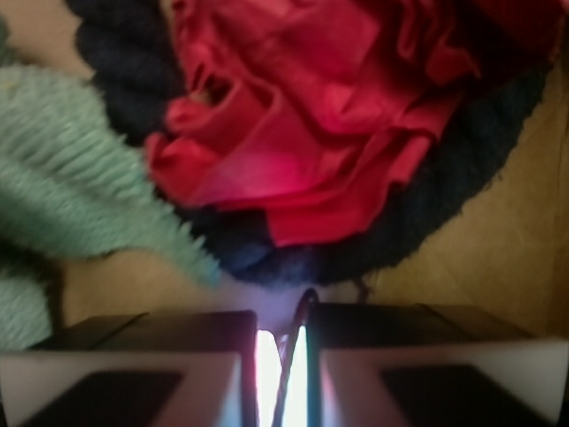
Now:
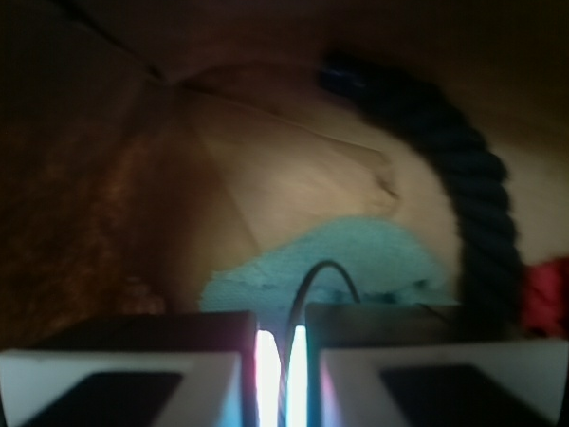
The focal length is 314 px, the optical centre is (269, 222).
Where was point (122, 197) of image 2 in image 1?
out of view
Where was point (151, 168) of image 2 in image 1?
out of view
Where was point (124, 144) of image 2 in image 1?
out of view
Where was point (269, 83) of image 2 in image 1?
out of view
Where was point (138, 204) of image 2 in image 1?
out of view
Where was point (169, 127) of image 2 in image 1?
out of view
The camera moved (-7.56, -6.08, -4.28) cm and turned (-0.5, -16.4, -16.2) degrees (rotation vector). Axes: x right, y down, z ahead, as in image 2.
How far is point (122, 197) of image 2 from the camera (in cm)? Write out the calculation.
In image 1: out of view, so can't triangulate
Depth ≈ 12.4 cm
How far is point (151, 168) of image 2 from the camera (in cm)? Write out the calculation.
In image 1: out of view, so can't triangulate
Depth ≈ 12.5 cm
